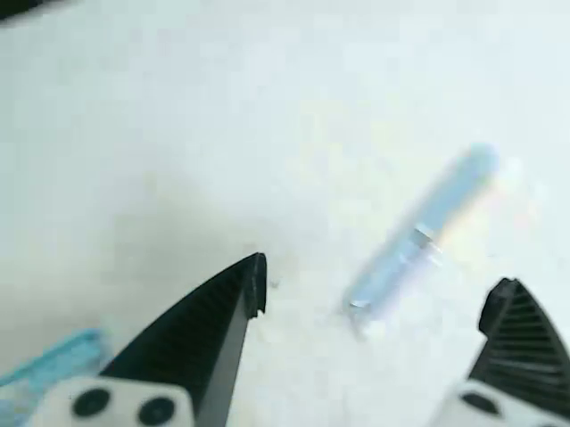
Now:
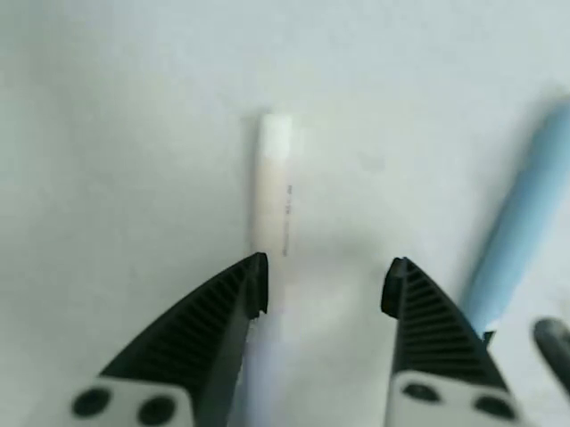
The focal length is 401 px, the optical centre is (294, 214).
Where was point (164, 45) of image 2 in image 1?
[268, 88]
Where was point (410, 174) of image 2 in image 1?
[371, 157]
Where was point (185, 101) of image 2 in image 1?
[271, 112]
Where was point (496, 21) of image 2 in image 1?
[417, 95]
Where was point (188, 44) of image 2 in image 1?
[279, 89]
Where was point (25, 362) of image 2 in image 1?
[138, 240]
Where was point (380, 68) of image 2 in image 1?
[364, 108]
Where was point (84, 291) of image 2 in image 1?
[189, 201]
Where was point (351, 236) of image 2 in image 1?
[337, 186]
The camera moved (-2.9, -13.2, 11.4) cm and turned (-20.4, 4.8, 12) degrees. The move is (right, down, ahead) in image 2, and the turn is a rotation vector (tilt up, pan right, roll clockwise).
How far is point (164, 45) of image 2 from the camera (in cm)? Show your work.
Same point in image 1: (268, 88)
Lens distortion: small
Corrected for the turn = (268, 88) rotated by (20.4, -4.8, -12) degrees = (176, -85)
Parallax in y = -85 - 45 = -130 px
Pixels from centre = -85 - 214 = -299 px
Depth = (focal length × move down - pixels from centre × move ahead) / parallax = (401 × (-13.2) - (-299) × 11.4) / (-130) = (-5293.2 - (-3408.6)) / (-130) = -1884.6 / (-130) = 14.5 cm
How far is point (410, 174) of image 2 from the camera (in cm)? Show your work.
Same point in image 1: (371, 157)
Lens distortion: small
Corrected for the turn = (371, 157) rotated by (20.4, -4.8, -12) degrees = (313, -15)
Parallax in y = -15 - 174 = -189 px
Pixels from centre = -15 - 214 = -229 px
Depth = (focal length × move down - pixels from centre × move ahead) / parallax = (401 × (-13.2) - (-229) × 11.4) / (-189) = (-5293.2 - (-2610.6)) / (-189) = -2682.6 / (-189) = 14.2 cm
